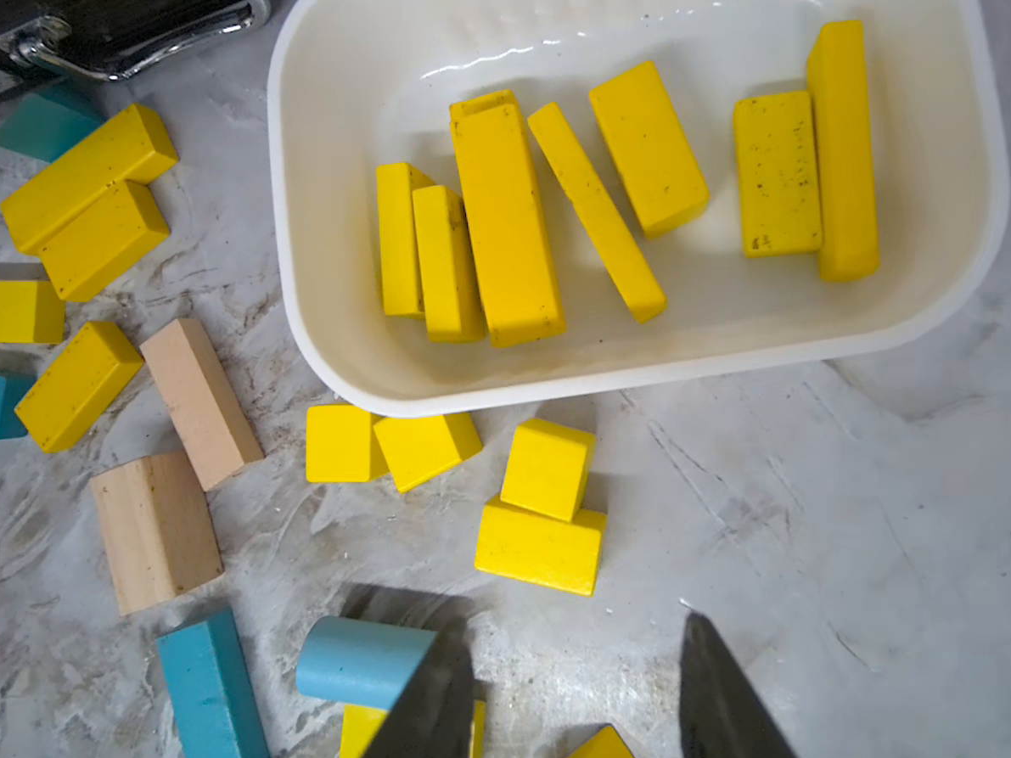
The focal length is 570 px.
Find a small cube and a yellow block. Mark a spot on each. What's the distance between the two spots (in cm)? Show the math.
Small cube: at (433, 444), depth ≈ 23.2 cm
Yellow block: at (609, 232), depth ≈ 22.2 cm
Offset in the image plane ≈ 10.6 cm
Depth offset = 23.2 - 22.2 = 1.0 cm
Total distance = √(offset in the image plane² + depth offset²) = √(10.6² + 1.0²) = 10.6 cm
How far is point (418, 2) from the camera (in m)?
0.232
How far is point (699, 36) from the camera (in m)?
0.251
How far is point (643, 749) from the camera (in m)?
0.242
